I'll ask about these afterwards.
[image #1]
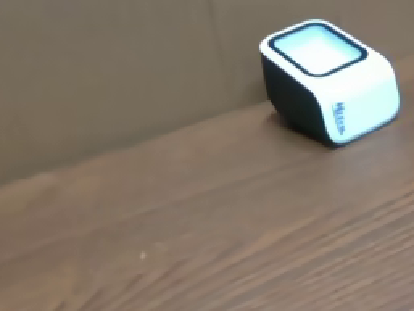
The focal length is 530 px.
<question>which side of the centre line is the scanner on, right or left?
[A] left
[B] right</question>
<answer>B</answer>
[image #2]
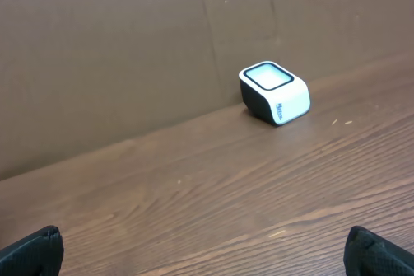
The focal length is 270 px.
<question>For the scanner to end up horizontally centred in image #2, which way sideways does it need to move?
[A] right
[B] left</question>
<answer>B</answer>
